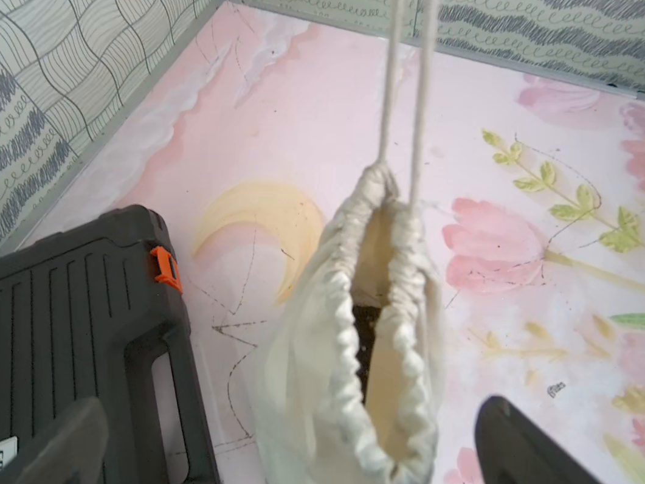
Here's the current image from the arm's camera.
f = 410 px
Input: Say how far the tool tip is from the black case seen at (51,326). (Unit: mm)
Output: approximately 338 mm
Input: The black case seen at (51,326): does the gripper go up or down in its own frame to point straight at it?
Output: down
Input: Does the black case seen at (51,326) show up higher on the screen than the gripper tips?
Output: yes
